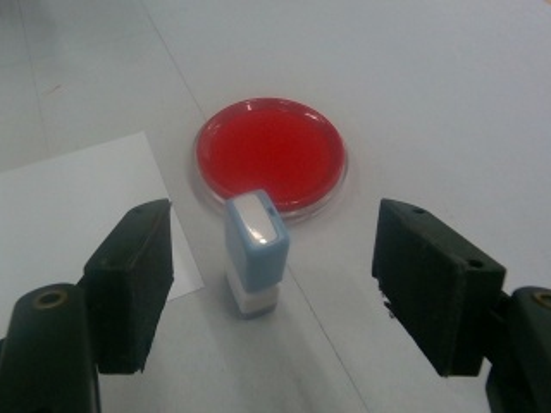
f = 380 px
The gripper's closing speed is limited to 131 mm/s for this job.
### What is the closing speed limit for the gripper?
The gripper's closing speed limit is 131 mm/s.

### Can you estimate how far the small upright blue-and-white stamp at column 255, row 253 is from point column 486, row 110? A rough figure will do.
around 8 inches

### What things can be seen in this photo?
A round red object with a clear rim, a small blue and white block-shaped object, a sheet of white paper and two dark gripper fingers are on or above a pale surface.

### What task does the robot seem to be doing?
It seems to be lining up its gripper to pick up the small upright object between its fingers.

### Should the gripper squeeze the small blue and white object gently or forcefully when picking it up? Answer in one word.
Gently

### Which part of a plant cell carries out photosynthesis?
Photosynthesis takes place in the chloroplasts.

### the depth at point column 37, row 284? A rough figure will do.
around 6 inches

